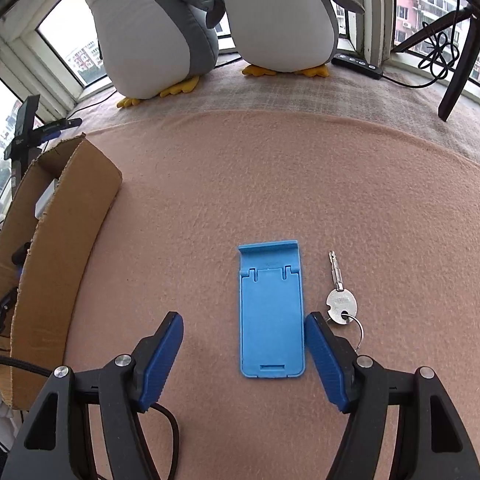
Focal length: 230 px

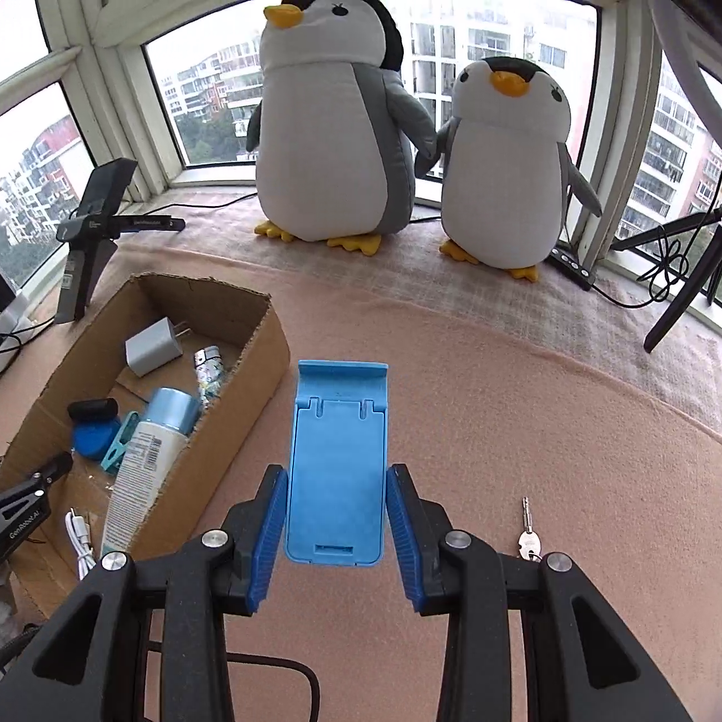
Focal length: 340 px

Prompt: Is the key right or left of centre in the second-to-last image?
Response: right

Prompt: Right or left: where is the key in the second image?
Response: right

